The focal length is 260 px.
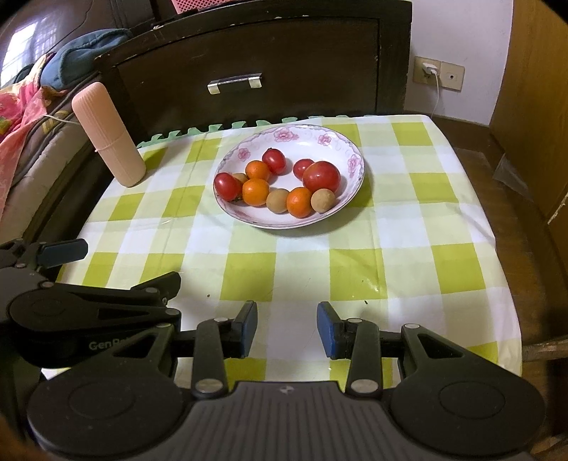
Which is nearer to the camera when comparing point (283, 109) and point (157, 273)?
point (157, 273)

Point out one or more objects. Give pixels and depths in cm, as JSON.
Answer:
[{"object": "white floral-rimmed plate", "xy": [350, 156], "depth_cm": 31.3}, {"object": "ribbed pink cylindrical case", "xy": [107, 135], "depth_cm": 30.0}]

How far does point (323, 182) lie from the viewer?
0.28 m

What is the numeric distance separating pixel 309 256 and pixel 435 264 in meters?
0.14

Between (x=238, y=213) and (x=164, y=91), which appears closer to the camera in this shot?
(x=238, y=213)

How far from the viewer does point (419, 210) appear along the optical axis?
283 millimetres

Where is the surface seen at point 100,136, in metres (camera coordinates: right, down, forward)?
(-0.273, -0.162, 0.295)

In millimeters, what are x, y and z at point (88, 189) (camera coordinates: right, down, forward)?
(-376, -108, 392)

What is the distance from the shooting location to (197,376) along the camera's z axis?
6.0cm

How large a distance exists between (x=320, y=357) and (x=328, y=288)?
0.07 metres

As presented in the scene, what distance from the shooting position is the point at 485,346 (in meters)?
0.19

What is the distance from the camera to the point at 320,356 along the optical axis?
0.725 feet

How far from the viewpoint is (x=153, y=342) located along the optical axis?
80 millimetres

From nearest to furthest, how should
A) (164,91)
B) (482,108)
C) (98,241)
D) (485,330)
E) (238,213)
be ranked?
(485,330), (238,213), (98,241), (164,91), (482,108)

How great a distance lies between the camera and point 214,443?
3.8cm

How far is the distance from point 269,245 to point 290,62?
11.26 inches

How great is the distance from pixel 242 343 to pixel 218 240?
227 millimetres

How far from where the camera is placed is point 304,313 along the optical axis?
246 millimetres
